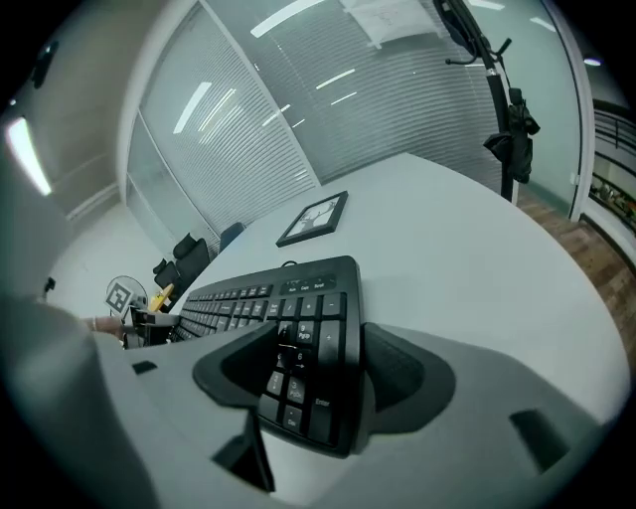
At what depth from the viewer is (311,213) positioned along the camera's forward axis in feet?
1.332

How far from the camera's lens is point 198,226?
126.1cm

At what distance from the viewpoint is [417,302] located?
10.5 cm

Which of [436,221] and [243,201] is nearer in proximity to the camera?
[436,221]

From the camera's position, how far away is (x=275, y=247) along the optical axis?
0.361m

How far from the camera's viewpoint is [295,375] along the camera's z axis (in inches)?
3.30

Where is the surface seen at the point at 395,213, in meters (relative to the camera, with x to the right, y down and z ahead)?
(0.121, -0.058, 0.221)

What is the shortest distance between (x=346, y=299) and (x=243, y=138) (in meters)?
0.974

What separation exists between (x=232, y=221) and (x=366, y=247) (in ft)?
3.963

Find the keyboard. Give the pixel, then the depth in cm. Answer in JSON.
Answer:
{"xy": [268, 288], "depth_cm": 13.4}

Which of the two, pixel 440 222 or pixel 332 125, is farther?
pixel 332 125

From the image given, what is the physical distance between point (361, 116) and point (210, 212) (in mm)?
1294

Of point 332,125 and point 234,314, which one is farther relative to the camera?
point 332,125

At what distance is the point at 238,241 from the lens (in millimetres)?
715

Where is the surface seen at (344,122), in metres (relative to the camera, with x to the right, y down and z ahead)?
(0.111, -0.570, 0.547)

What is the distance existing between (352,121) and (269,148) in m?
0.440

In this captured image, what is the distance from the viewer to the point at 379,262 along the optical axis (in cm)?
16.1

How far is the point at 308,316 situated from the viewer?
0.346ft
